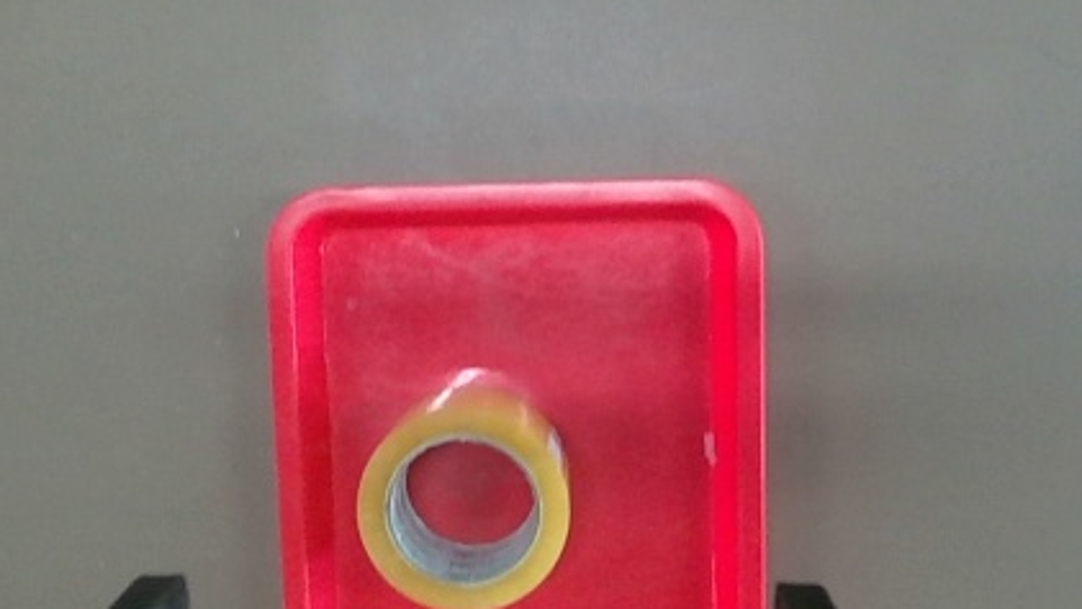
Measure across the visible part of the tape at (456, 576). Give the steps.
Actual span ~ 11.1 cm
Opposite edges: (358, 501), (569, 501)
Span in pixels = 569 - 358 = 211 px
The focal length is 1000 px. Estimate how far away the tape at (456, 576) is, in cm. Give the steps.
Depth = focal length * actual span / span in pixels = 1000 * 11.1 / 211 = 52.6 cm
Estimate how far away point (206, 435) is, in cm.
57.0
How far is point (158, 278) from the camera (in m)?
0.56
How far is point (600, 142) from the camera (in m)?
0.55
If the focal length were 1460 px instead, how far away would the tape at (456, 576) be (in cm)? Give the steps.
Depth = focal length * actual span / span in pixels = 1460 * 11.1 / 211 = 76.8 cm
